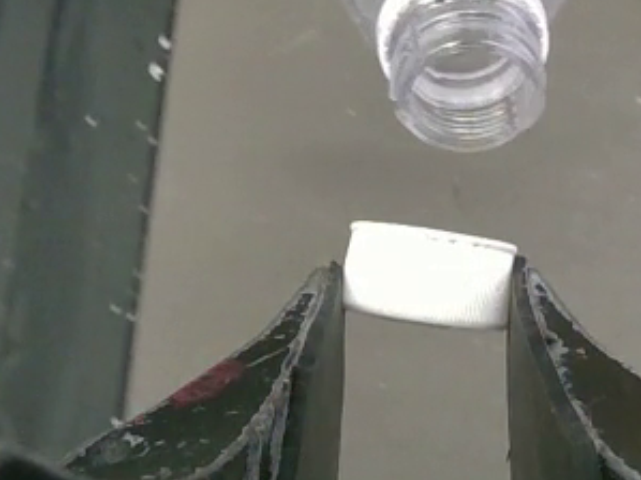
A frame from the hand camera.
distance camera to point (x=108, y=31) - 0.470 metres
closest between point (x=316, y=181) and point (x=442, y=112) - point (x=442, y=112)
range to point (x=571, y=193) - 0.493 metres
point-to-point distance point (x=601, y=155)–point (x=108, y=31) - 0.295 metres
Euclidean distance point (x=571, y=193) to point (x=476, y=39) - 0.373 metres
depth of point (x=601, y=155) - 0.498 metres
